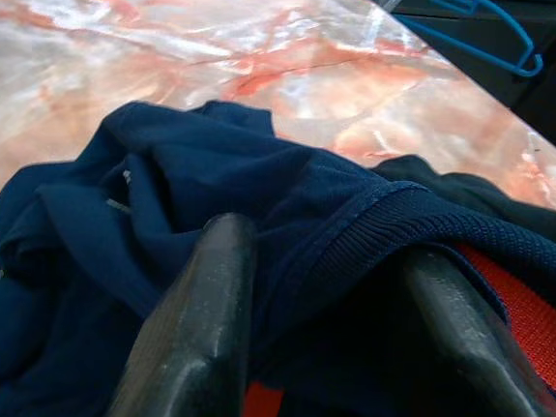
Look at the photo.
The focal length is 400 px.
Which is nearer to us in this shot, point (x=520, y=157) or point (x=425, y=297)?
point (x=425, y=297)
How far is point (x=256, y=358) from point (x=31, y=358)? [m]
0.096 m
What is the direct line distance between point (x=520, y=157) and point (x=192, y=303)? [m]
0.310 m
